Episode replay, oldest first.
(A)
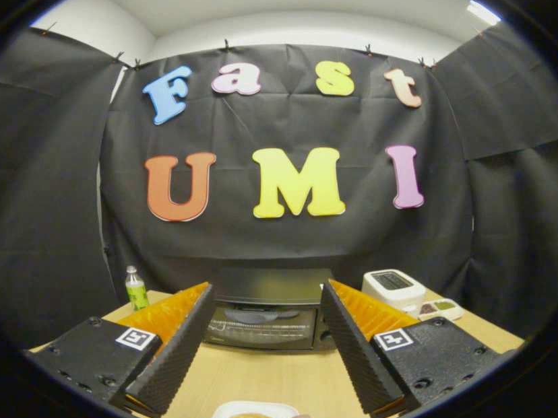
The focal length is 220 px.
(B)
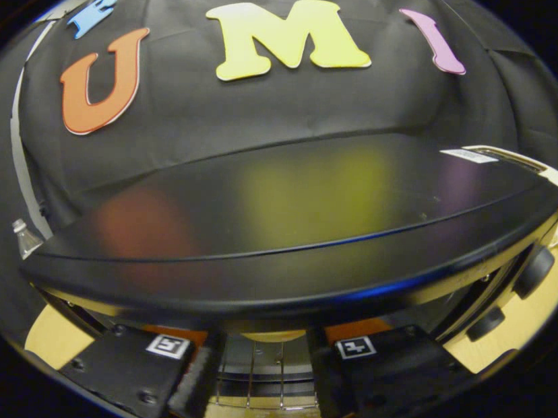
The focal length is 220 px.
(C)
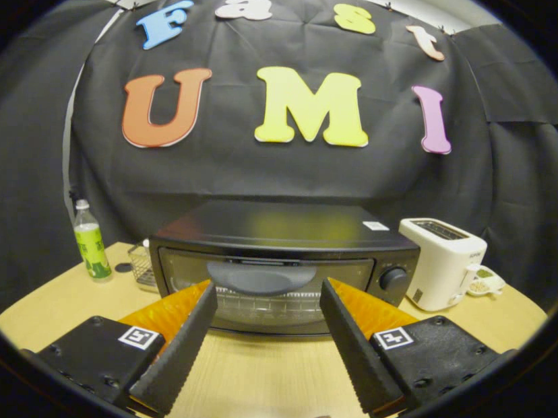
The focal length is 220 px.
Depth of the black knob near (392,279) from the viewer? 21.8 cm, roughly.
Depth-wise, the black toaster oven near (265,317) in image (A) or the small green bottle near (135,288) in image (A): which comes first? The black toaster oven sits closer.
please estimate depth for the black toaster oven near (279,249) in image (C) Around 22.1 cm.
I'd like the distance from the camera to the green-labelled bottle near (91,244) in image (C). Depth: 31.9 cm.
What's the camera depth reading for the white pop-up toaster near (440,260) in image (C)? It's roughly 29.3 cm from the lens.
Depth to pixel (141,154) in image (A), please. It's roughly 84.0 cm from the lens.
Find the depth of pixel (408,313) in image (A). About 39.6 cm.
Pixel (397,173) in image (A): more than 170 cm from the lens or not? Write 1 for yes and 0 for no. 0
